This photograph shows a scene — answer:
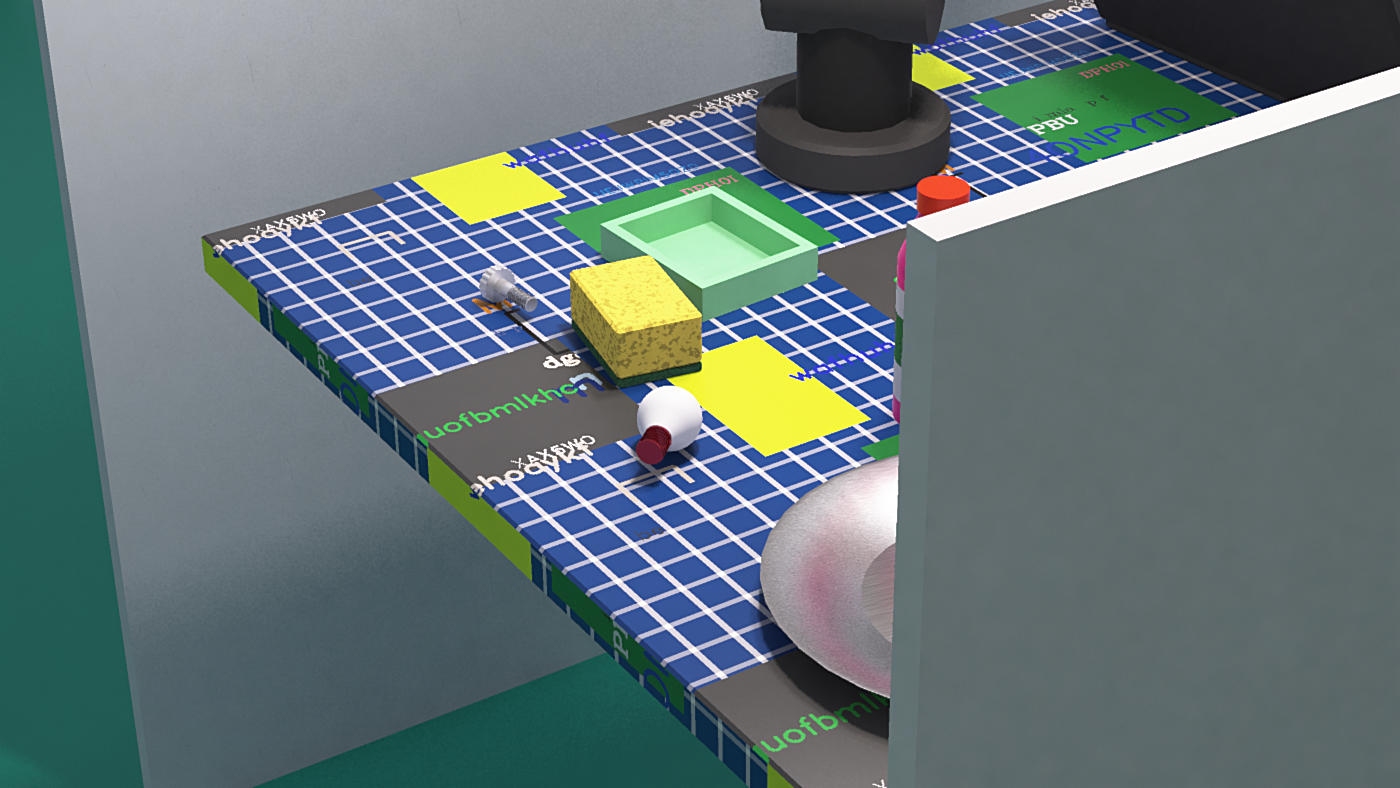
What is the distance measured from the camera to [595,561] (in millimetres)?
1497

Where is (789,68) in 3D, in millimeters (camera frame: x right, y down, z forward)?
(78, -282, 2365)

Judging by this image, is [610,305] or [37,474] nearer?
[610,305]

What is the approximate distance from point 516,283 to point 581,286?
9.9 cm

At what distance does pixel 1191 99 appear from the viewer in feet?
6.604

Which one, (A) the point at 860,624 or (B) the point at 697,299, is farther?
(B) the point at 697,299

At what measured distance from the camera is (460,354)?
1695 mm

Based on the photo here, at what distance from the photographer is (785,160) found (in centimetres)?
188.8

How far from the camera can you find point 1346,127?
117.8cm

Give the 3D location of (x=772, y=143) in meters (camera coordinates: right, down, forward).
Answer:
(0.050, -0.174, 1.894)

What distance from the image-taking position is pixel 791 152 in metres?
1.881

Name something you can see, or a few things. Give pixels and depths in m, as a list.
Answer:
- bulb (667, 422): 1.568 m
- tray (714, 250): 1.805 m

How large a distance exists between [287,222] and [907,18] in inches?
17.34

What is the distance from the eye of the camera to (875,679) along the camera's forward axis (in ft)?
4.511

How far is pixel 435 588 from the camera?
2397 millimetres

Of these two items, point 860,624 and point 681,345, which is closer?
point 860,624

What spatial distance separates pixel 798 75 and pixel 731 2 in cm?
41.4

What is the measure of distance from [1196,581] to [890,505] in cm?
29.3
